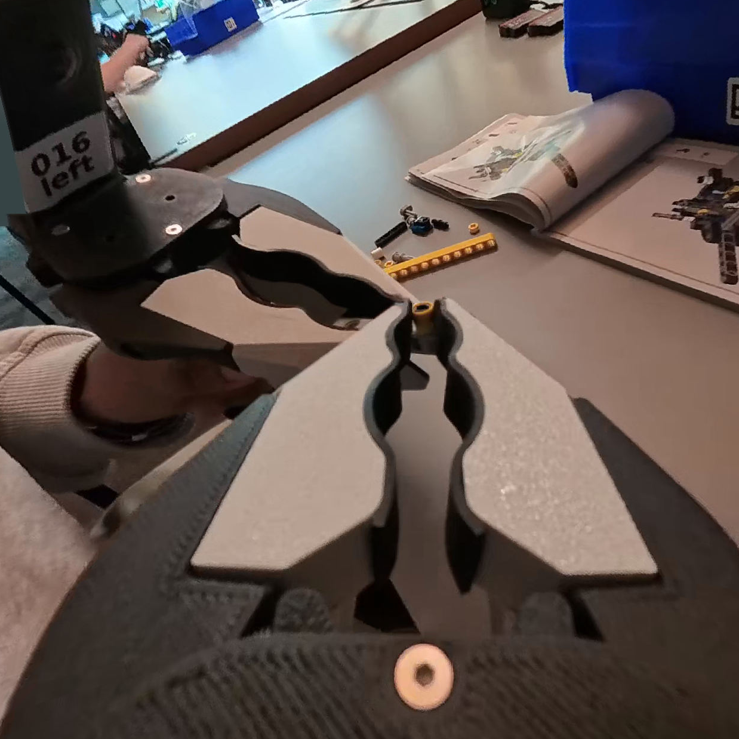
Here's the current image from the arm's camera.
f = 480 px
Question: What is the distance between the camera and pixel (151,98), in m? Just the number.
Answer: 1.324

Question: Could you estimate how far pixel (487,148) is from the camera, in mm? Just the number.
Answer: 409

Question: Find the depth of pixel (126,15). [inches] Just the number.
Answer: 171.9

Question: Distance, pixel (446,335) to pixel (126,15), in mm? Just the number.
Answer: 5684

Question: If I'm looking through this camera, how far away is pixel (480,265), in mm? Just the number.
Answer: 313

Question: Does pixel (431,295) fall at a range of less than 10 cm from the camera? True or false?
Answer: false

